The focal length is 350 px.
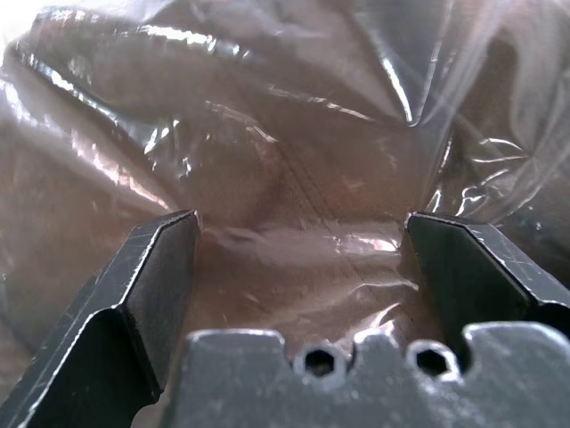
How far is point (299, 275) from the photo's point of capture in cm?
11.0

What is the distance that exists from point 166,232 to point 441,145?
0.083m

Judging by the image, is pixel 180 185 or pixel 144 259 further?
pixel 180 185

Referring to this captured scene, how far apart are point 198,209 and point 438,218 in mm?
68

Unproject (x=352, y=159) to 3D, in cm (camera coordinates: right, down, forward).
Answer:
(2.2, -1.7, 10.8)

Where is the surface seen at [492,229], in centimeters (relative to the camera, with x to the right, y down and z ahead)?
(4.5, 0.3, 7.4)

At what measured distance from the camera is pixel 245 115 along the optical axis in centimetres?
11.3

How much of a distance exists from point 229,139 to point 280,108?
1.9 centimetres

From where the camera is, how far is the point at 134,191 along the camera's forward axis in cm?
10.6

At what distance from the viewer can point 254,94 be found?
0.369 feet

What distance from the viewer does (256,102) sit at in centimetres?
11.3

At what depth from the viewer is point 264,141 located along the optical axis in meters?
0.113

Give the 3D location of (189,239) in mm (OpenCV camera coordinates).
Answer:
(-24, 7, 91)

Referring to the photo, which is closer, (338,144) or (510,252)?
(510,252)

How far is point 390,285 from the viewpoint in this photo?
0.350 ft

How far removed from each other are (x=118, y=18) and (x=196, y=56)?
1.07 inches

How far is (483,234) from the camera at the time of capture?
7.2cm

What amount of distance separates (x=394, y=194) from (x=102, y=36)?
10.4 centimetres

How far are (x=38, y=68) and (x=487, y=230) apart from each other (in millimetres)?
135

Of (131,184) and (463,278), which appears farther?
(131,184)

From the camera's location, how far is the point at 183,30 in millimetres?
108
